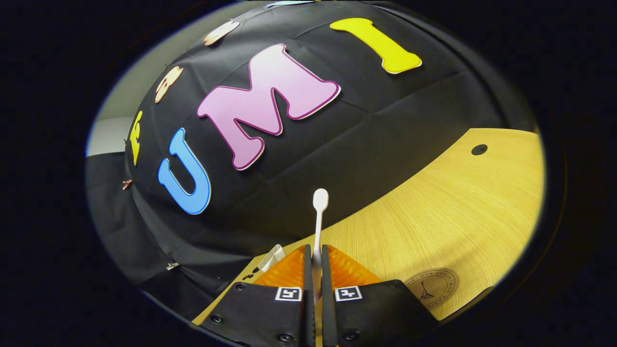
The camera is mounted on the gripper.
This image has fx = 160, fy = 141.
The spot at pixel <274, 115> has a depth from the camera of 35.3 cm.
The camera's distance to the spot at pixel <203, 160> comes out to 40.7 cm.
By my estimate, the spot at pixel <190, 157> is 40.5 cm from the camera.
